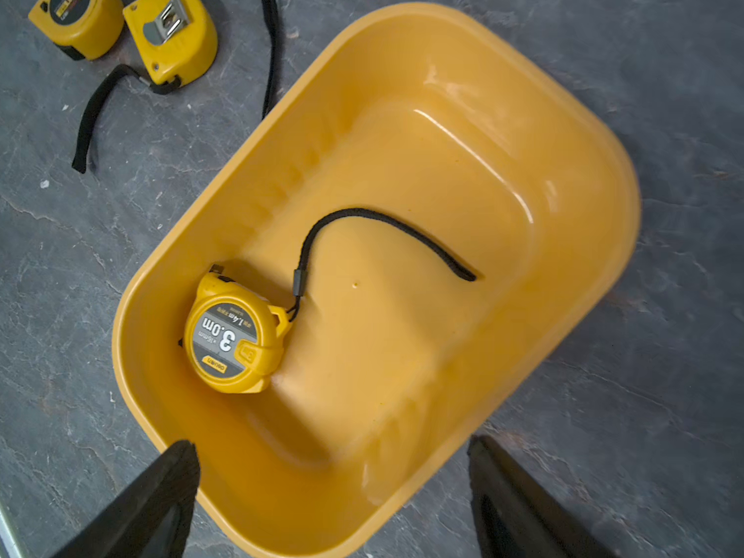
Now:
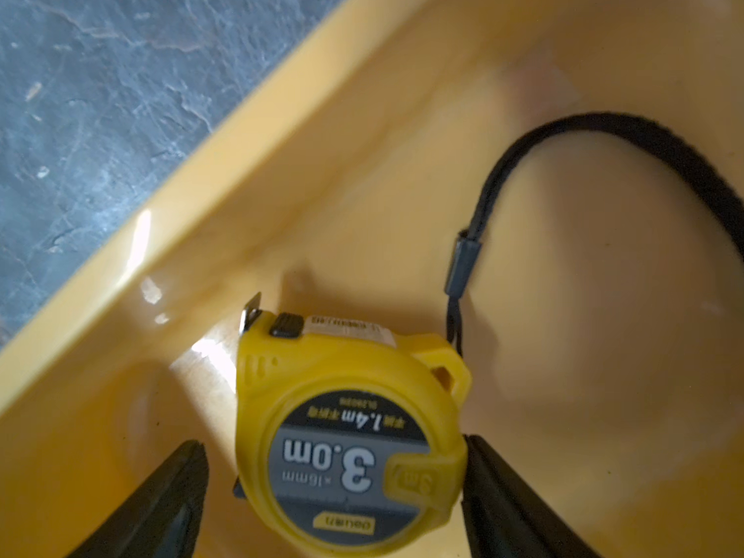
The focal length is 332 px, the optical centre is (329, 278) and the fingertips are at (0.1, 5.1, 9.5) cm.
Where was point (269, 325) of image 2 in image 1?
[219, 276]
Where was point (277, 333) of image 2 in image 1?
[221, 278]
